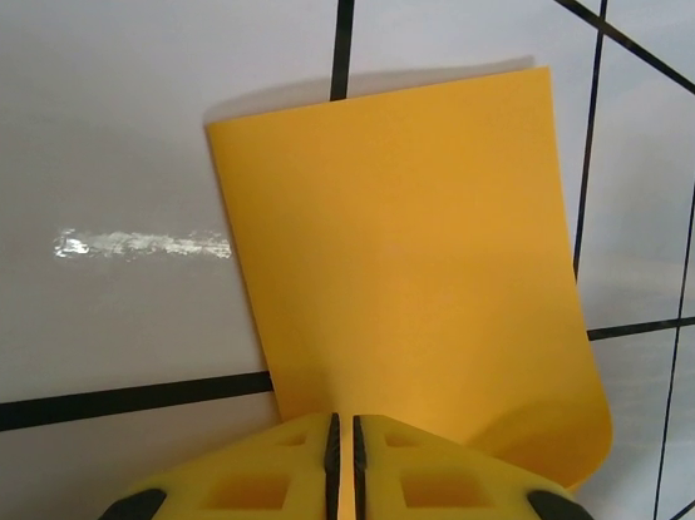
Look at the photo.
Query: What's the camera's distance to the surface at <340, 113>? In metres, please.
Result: It's about 0.095 metres away.
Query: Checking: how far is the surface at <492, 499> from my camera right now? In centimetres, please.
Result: About 6.4 centimetres from the camera.
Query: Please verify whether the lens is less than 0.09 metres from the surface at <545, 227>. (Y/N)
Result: N
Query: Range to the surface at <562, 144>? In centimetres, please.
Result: 14.8 centimetres from the camera.
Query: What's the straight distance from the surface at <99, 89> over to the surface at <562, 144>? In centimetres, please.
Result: About 12.7 centimetres, straight-line.
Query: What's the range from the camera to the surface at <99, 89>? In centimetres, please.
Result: Looks like 7.0 centimetres.
